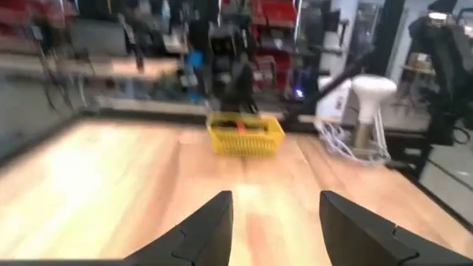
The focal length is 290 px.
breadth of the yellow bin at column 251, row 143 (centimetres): 14.7
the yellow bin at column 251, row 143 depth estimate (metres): 0.578
